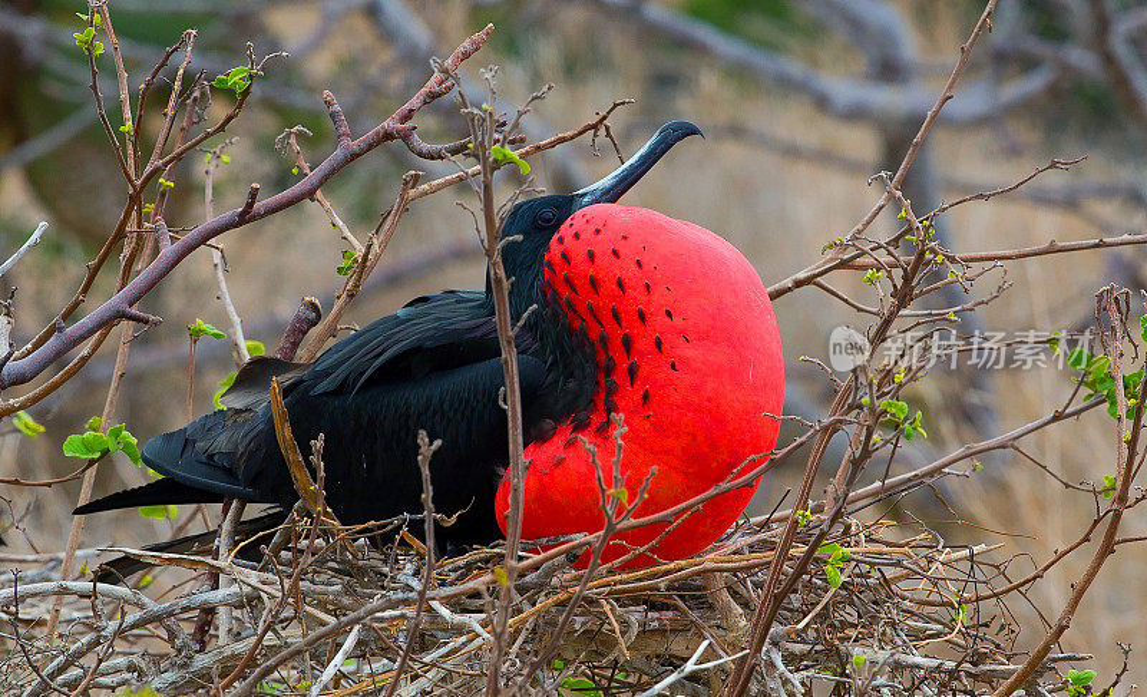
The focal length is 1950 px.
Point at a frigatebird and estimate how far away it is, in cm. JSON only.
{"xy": [419, 390], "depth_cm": 139.5}
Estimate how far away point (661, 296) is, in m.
1.321
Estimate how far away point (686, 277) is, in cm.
132.5
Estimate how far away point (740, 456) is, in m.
1.307
